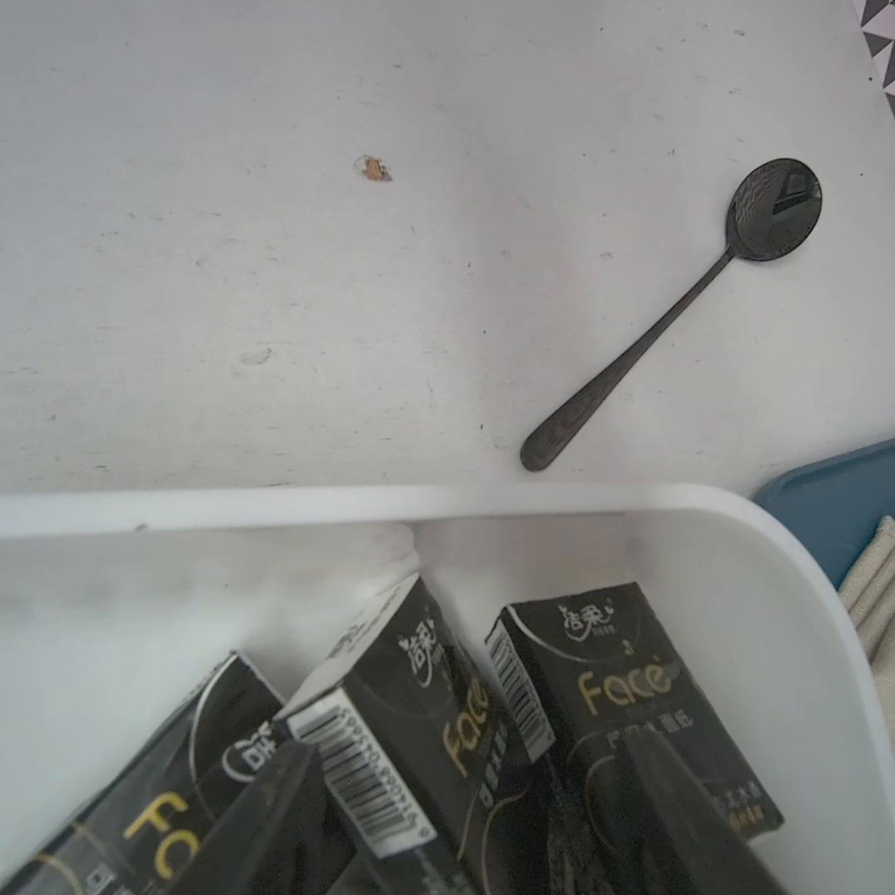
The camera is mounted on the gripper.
> From the camera, how far is the pocket tissues @ [623, 693] (inches)? No need to be exact.
5 inches
> Is the pocket tissues @ [623, 693] located at the right of the gripper, in this picture?
yes
